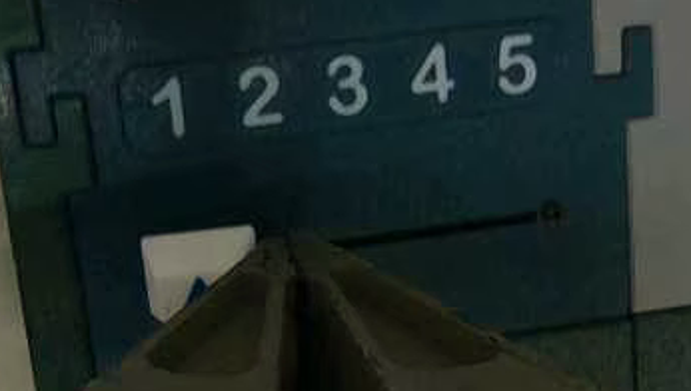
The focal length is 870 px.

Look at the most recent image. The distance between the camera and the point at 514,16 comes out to 152 mm.
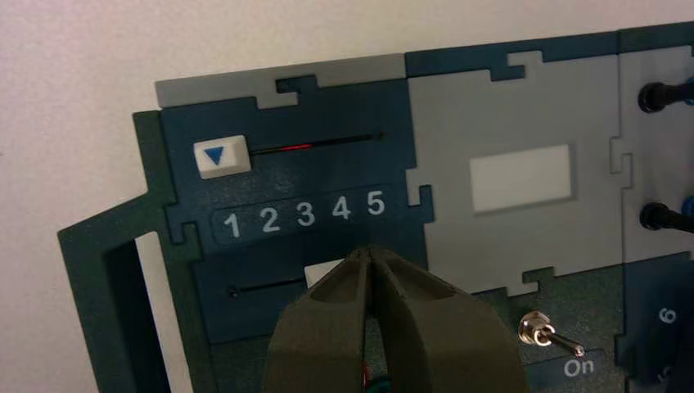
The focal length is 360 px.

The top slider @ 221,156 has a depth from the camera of 127 mm.
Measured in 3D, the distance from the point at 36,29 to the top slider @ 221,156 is 175 mm.
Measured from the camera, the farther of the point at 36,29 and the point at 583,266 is the point at 36,29.
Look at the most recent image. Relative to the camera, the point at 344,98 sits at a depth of 145 mm.
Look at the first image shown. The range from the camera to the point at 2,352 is 233 mm.
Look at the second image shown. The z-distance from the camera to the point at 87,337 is 145 mm.
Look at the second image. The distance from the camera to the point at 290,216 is 148 mm.
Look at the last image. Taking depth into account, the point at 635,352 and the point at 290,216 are 189 mm apart.
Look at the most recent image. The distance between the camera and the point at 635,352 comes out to 181 mm.
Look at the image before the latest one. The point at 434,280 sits 161 mm from the camera.
